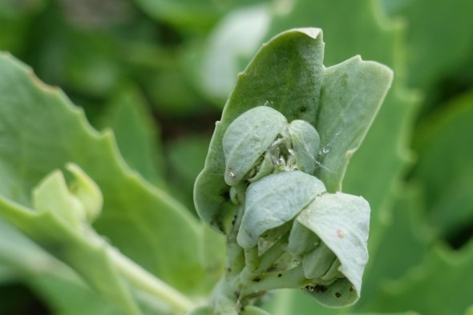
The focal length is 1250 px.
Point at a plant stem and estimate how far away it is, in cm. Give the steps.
Position in the image: (150, 282)
Opposite edges: (104, 248), (190, 310)
Apparent size = sqrt((190 - 104)**2 + (310 - 248)**2) = 106 px
Actual size ~ 1.8 cm
Distance = focal length * actual size / apparent size = 1250 * 1.8 / 106 = 21.2 cm
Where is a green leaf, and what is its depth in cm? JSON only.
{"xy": [38, 149], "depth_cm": 21.9}
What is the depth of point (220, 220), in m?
0.185
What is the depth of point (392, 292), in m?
0.261
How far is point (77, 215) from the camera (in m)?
0.203
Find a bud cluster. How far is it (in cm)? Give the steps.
Position in the image: (293, 210)
Opposite edges: (244, 112), (337, 304)
Apparent size = sqrt((337 - 244)**2 + (304 - 112)**2) = 213 px
Actual size ~ 2.8 cm
Distance = focal length * actual size / apparent size = 1250 * 2.8 / 213 = 16.4 cm
